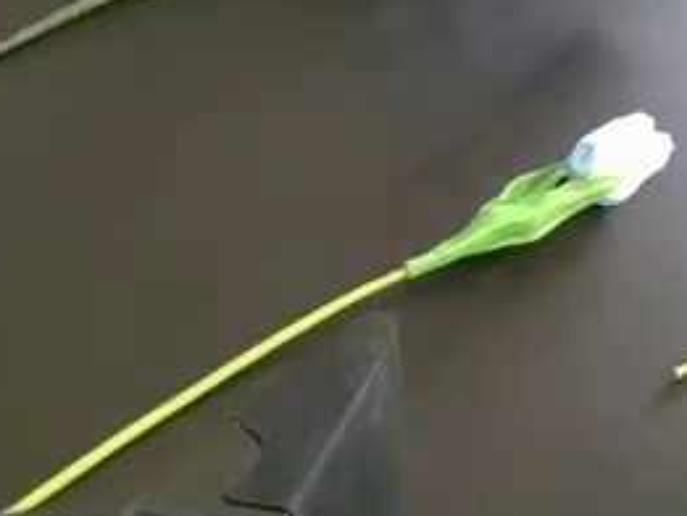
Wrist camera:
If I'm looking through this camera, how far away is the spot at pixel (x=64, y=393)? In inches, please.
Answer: 14 inches
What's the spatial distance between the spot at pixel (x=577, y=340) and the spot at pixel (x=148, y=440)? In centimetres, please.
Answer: 17 centimetres
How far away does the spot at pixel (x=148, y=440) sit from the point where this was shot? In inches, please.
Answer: 13 inches
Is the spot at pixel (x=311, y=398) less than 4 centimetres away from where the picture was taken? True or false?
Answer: False
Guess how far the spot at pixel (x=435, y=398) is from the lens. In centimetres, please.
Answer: 34 centimetres
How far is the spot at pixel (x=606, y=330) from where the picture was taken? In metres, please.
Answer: 0.35 metres
